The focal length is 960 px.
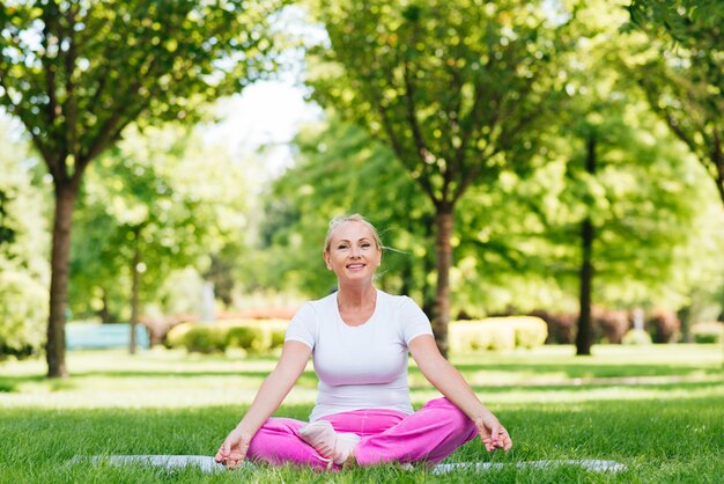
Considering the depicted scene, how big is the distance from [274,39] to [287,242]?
20768 mm

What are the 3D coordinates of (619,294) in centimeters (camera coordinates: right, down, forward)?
(879, 180, 3269)

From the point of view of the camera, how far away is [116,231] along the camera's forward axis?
105 ft

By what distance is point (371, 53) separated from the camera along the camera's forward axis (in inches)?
651

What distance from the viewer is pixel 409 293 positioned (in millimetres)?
29391

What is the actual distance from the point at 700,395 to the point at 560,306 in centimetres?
3249

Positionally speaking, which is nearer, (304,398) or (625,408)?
(625,408)

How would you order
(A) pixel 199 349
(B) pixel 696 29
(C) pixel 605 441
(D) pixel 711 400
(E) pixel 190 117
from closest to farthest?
(C) pixel 605 441
(B) pixel 696 29
(D) pixel 711 400
(E) pixel 190 117
(A) pixel 199 349

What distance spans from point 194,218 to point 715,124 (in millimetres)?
19213

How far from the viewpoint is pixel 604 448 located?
6500 mm

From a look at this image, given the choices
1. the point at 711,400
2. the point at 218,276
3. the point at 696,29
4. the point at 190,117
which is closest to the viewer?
the point at 696,29

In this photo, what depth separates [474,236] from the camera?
27641 mm

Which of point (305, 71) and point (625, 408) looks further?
point (305, 71)

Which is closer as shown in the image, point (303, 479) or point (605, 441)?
point (303, 479)

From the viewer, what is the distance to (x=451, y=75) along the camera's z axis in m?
16.9

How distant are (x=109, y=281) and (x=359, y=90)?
73.0 feet

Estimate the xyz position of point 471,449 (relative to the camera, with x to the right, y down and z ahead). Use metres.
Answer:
(0.73, 1.38, 6.38)

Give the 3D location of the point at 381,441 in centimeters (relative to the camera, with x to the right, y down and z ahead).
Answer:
(10, 104, 498)

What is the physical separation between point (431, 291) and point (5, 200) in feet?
42.1

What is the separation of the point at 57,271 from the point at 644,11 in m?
11.2

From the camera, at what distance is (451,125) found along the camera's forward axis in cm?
1739

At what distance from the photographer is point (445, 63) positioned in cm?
1680

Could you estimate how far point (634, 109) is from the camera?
26562 mm
